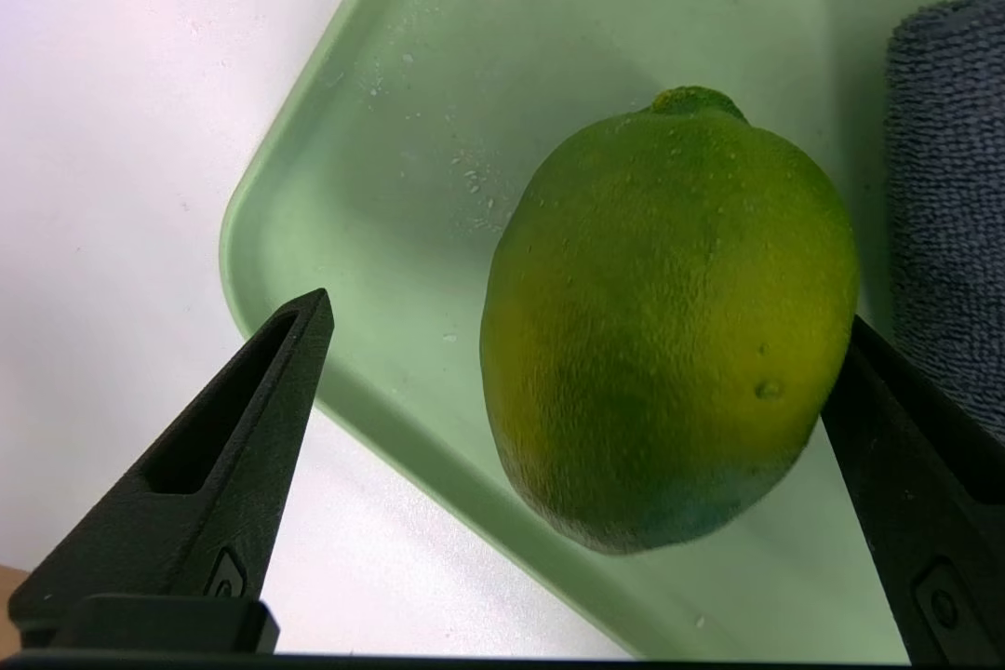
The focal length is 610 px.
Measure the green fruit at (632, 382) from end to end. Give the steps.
True span ≈ 6.0 cm
Edges: (559, 530), (759, 129)
Span in the image = sqrt((759 - 559)^2 + (530 - 129)^2) = 448 px
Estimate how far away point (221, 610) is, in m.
0.058
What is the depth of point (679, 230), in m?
0.072
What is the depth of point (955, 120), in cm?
9.2
